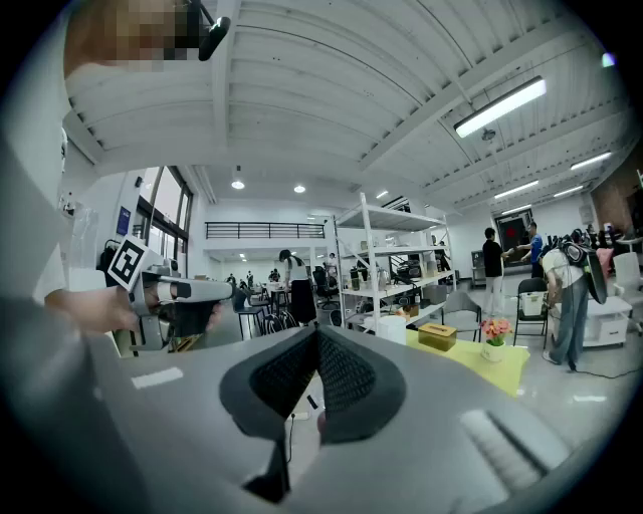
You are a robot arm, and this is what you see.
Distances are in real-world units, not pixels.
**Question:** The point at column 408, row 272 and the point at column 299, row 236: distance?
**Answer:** approx. 6.33 meters

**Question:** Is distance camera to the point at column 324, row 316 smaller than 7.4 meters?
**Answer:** yes

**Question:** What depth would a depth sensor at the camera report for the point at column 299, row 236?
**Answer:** approx. 7.91 meters

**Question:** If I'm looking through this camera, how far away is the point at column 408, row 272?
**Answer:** approx. 2.15 meters

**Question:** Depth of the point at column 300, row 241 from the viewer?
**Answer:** approx. 7.85 meters

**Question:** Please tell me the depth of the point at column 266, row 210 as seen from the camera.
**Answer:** approx. 7.40 meters

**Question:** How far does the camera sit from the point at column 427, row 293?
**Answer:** approx. 1.92 meters

